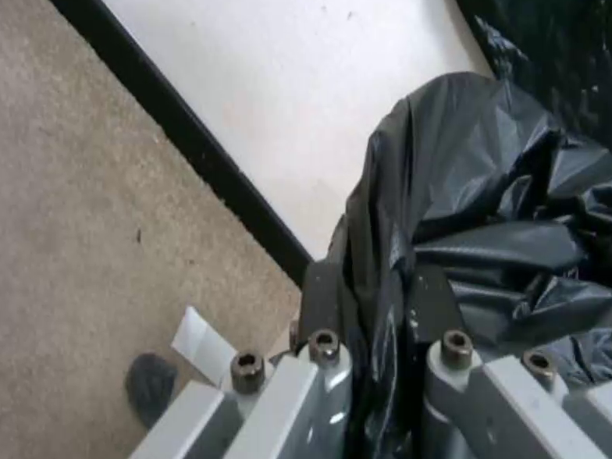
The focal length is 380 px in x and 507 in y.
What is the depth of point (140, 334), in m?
0.428
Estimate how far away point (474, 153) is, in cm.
14.1
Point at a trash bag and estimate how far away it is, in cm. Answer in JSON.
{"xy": [609, 52], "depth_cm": 36.8}
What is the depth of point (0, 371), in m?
0.327
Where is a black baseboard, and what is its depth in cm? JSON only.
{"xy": [175, 120], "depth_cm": 55.0}
